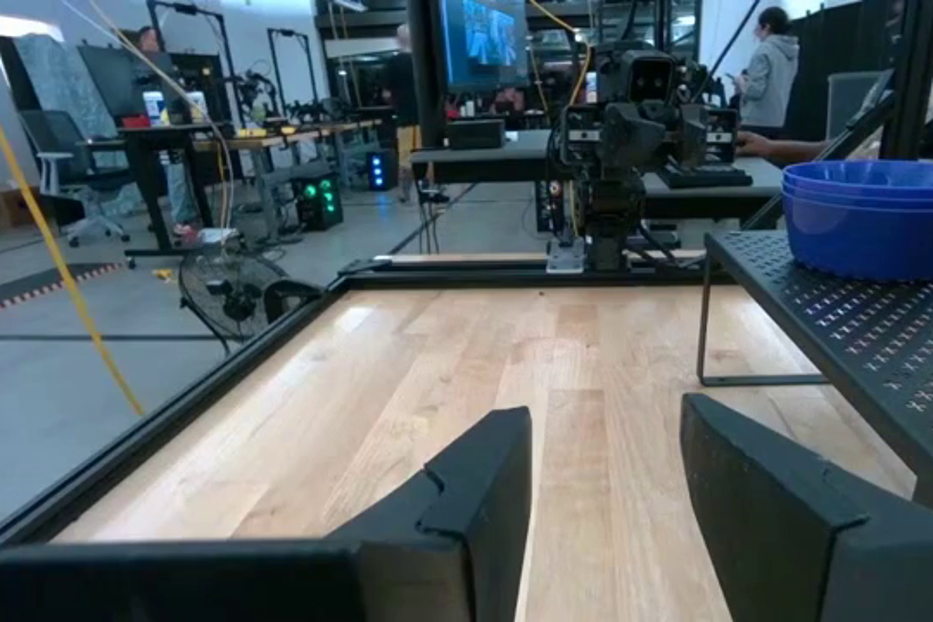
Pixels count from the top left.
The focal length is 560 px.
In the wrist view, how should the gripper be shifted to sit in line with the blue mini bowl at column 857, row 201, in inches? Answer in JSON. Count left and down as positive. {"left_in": -6.6, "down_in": -0.4}
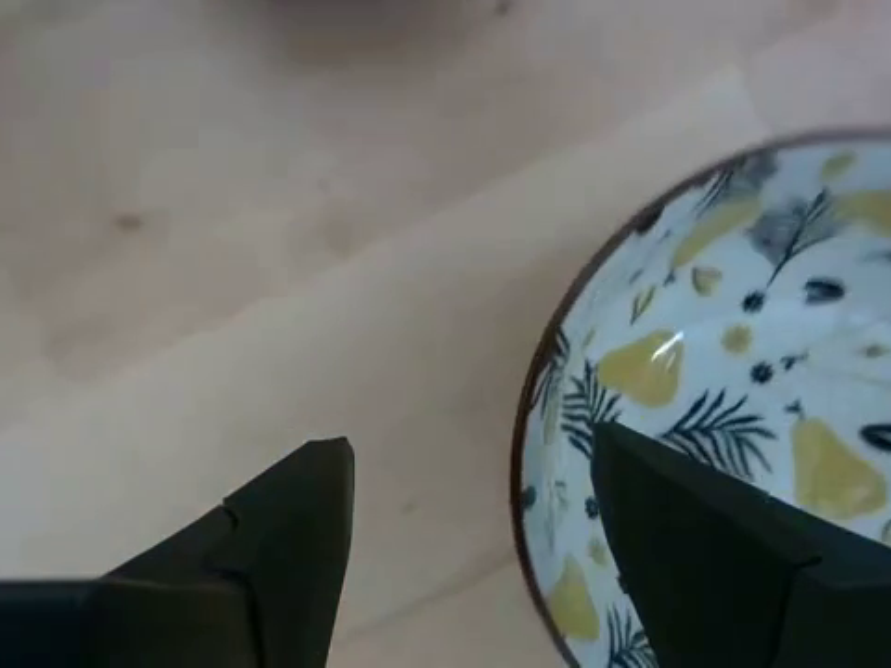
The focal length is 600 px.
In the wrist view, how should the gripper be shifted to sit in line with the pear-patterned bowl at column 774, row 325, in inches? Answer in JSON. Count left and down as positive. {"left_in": -3.2, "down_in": -0.3}
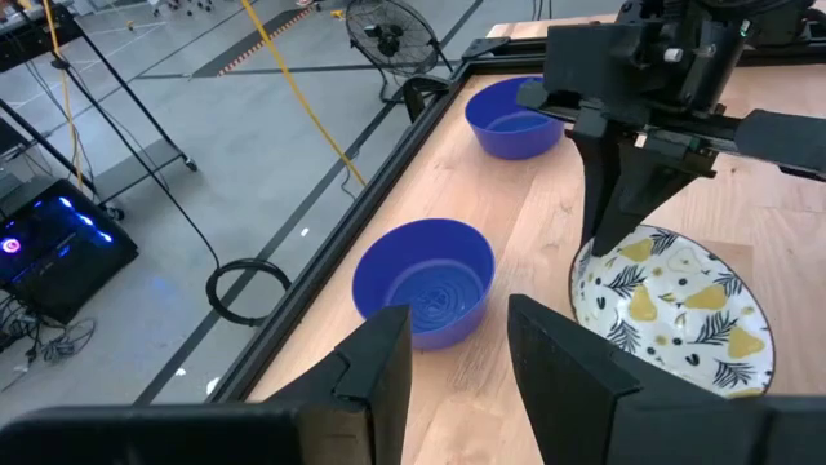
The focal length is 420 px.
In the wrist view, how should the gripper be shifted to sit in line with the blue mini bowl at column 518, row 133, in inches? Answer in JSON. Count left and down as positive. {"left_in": -3.9, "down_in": -0.2}
